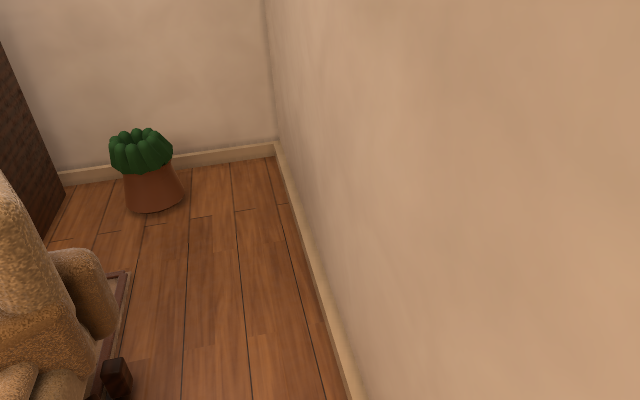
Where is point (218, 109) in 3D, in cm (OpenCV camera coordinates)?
(-64.6, -57.6, 281.5)

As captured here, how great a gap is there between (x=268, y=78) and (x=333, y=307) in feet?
5.386

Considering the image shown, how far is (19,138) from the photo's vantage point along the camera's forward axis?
2.240 metres

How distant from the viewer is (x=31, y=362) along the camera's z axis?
3.538 ft

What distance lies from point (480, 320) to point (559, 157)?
26.5 cm

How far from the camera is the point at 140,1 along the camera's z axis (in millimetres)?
2411

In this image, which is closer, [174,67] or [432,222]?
[432,222]

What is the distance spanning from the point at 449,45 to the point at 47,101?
2716 mm

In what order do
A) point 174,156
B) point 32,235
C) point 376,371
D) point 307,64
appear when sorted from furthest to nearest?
point 174,156 > point 307,64 > point 376,371 > point 32,235

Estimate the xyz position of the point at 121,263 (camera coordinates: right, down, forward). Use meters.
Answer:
(-0.956, 0.306, 2.131)

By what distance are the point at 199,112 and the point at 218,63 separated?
0.335 metres

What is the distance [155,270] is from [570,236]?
1.987 m

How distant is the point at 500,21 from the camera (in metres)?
0.420

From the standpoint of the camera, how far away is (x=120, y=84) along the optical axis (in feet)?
8.565

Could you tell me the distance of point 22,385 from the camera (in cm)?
102.5

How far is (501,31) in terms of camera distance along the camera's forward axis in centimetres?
42.1

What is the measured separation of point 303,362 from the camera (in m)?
1.604

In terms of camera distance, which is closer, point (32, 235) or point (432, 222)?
point (432, 222)

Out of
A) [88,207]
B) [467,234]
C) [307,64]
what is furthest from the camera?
[88,207]

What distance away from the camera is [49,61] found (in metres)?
2.467

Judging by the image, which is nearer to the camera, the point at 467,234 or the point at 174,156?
the point at 467,234

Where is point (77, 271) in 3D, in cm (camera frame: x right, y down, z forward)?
(-66.5, 19.6, 121.4)

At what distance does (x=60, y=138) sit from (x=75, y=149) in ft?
0.335
